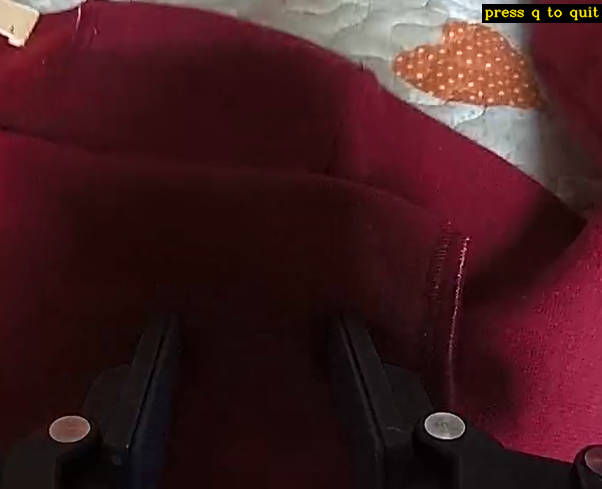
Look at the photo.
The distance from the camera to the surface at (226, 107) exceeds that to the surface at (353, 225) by 2.9 centimetres.
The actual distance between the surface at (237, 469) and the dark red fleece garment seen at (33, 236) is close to 7.8 centimetres.
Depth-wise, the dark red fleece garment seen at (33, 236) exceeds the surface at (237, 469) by 2.1 centimetres.
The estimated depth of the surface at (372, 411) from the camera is 8.5 centimetres.
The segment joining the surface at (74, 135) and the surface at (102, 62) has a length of 3.5 centimetres.
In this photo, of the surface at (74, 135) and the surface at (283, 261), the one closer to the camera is the surface at (283, 261).
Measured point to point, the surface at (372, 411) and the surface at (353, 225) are 5.4 centimetres apart.
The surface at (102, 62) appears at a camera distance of 17.0 centimetres.
